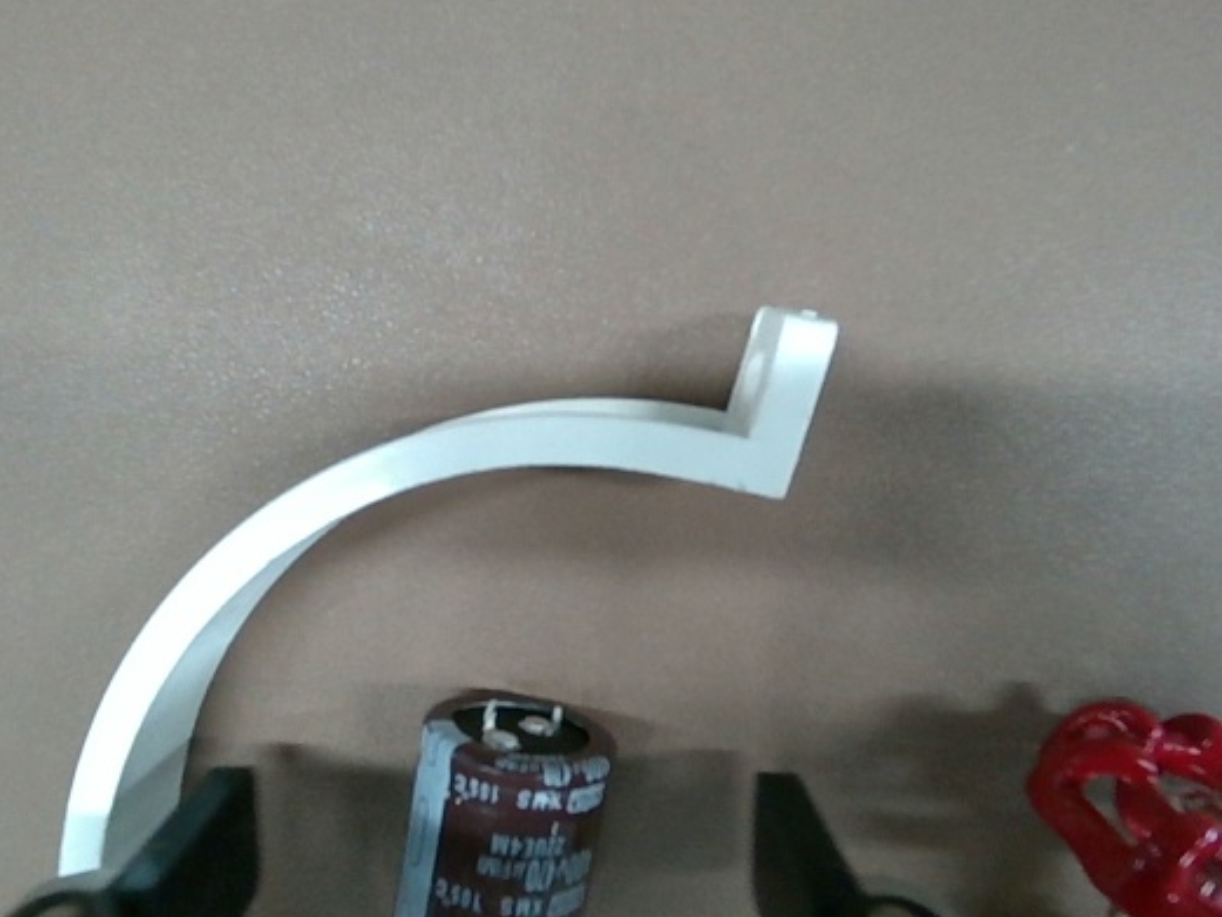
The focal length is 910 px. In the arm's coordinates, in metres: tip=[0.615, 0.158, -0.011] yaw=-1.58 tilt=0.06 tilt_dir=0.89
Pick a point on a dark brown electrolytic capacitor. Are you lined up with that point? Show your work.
Dark brown electrolytic capacitor: pixel (514, 768)
Where the gripper would land: (504, 827)
Error right in the image ~ 0.006 m
Error up in the image ~ 0.023 m
Image right, in the arm's axes = (cos(yaw), sin(yaw)) = (cos(-1.58), sin(-1.58)) = (-0.009, -1.000)
Image up, in the arm's axes = (-sin(yaw), cos(yaw)) = (1.000, -0.009)
Move = error right * image right + error up * image up = 0.006 * (-0.009, -1.000) + 0.023 * (1.000, -0.009) = (0.023, -0.006) m
New position = tip + move = (0.615, 0.158) + (0.023, -0.006) = (0.638, 0.152) m
Length of the move = sqrt(0.023**2 + (-0.006)**2) = 0.024 m
Lined up (within 0.02 m)? 0.024 >= 0.02, so no
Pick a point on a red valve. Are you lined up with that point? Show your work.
Red valve: pixel (1180, 831)
Where the gripper would land: (504, 827)
Error right in the image ~ 0.092 m
Error up in the image ~ 0.019 m
Image right, in the arm's axes = (cos(yaw), sin(yaw)) = (cos(-1.58), sin(-1.58)) = (-0.009, -1.000)
Image up, in the arm's axes = (-sin(yaw), cos(yaw)) = (1.000, -0.009)
Move = error right * image right + error up * image up = 0.092 * (-0.009, -1.000) + 0.019 * (1.000, -0.009) = (0.018, -0.092) m
New position = tip + move = (0.615, 0.158) + (0.018, -0.092) = (0.633, 0.066) m
Length of the move = sqrt(0.018**2 + (-0.092)**2) = 0.094 m
Lined up (within 0.02 m)? 0.094 >= 0.02, so no
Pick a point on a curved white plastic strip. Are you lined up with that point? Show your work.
Curved white plastic strip: pixel (744, 449)
Where the gripper would land: (504, 827)
Error right in the image ~ 0.038 m
Error up in the image ~ 0.068 m
Image right, in the arm's axes = (cos(yaw), sin(yaw)) = (cos(-1.58), sin(-1.58)) = (-0.009, -1.000)
Image up, in the arm's axes = (-sin(yaw), cos(yaw)) = (1.000, -0.009)
Move = error right * image right + error up * image up = 0.038 * (-0.009, -1.000) + 0.068 * (1.000, -0.009) = (0.068, -0.039) m
New position = tip + move = (0.615, 0.158) + (0.068, -0.039) = (0.683, 0.119) m
Length of the move = sqrt(0.068**2 + (-0.039)**2) = 0.078 m
Lined up (within 0.02 m)? 0.078 >= 0.02, so no
